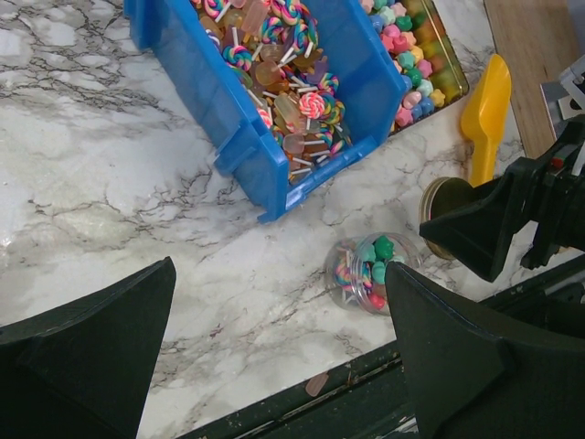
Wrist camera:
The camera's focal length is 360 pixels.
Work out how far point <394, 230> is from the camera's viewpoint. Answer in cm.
Estimated at 43.1 cm.

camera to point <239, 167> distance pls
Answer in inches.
Point <239, 167> sits about 12.3 in away.

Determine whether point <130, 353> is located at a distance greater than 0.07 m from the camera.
yes

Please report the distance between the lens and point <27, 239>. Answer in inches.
It's roughly 10.8 in from the lens.

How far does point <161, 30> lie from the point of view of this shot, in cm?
Estimated at 28.0 cm.

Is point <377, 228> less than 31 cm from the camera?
no

